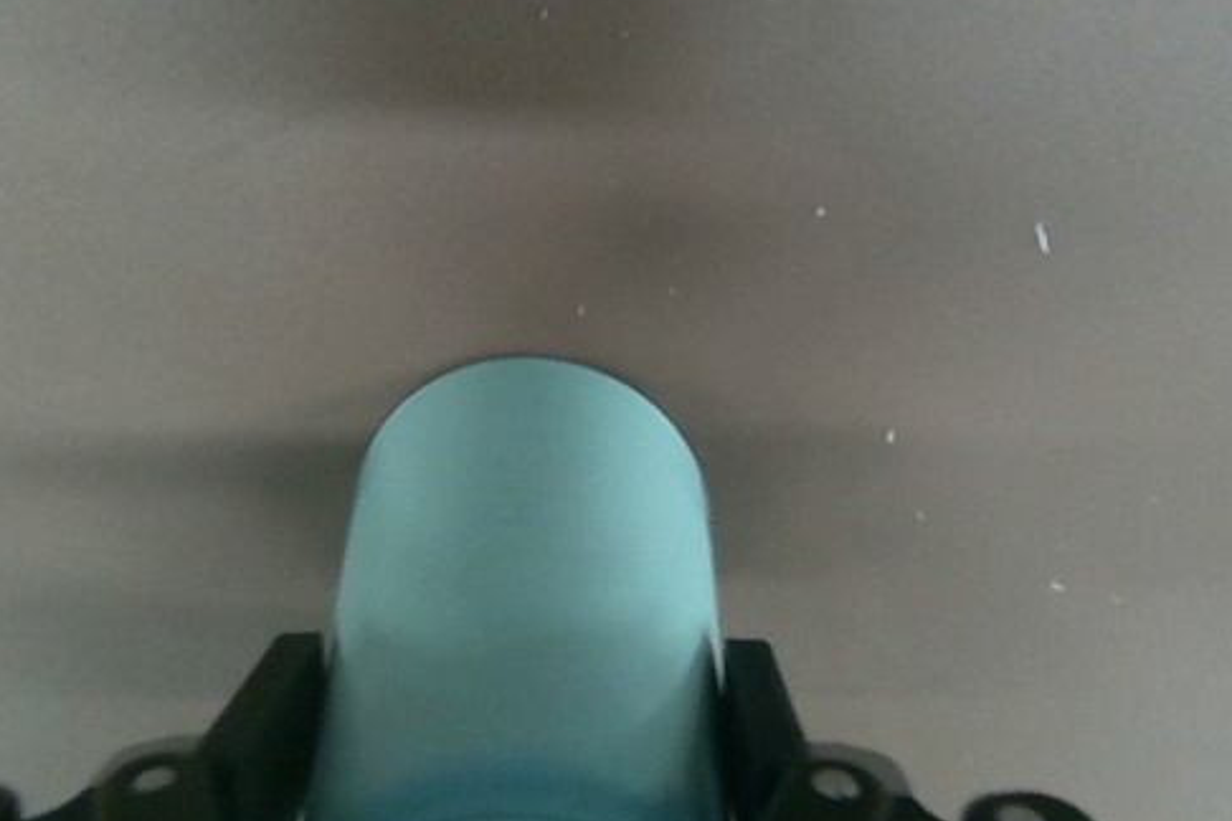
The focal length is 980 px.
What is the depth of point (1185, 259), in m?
0.174
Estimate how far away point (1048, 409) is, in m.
0.187
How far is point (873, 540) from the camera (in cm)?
19.9
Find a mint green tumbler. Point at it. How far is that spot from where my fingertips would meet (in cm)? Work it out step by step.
Where the fingertips would meet: at (529, 685), depth ≈ 16.4 cm
Mint green tumbler: at (518, 769), depth ≈ 11.3 cm
Forward = object depth − fingertip depth = 11.3 − 16.4 = -5.1 cm
Right of the fingertips ≈ 0.2 cm
Down from the fingertips ≈ -0.9 cm
Distance = √(forward² + right² + down²) = √((-5.1)² + 0.2² + (-0.9)²) = 5.2 cm
